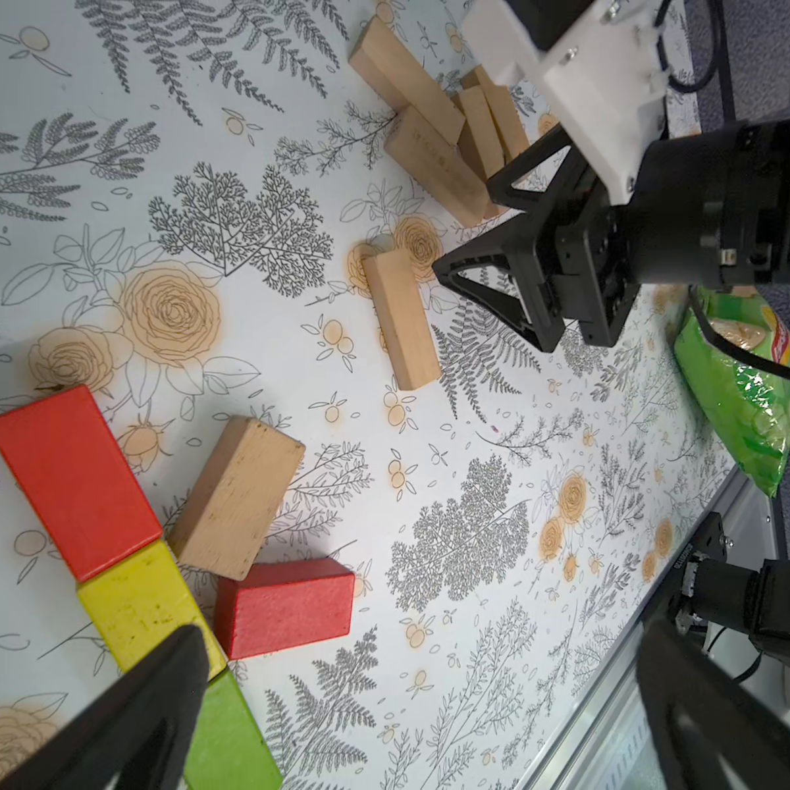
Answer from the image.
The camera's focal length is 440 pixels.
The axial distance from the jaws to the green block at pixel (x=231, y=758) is 3.7 centimeters.
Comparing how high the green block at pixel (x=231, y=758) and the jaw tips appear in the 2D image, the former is lower.
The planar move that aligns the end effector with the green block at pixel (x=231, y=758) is 7.6 centimeters to the left and 12.1 centimeters down.
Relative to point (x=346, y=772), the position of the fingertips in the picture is higher.
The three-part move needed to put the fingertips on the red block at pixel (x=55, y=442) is 12.1 centimeters to the left, 0.6 centimeters up and 6.4 centimeters forward.
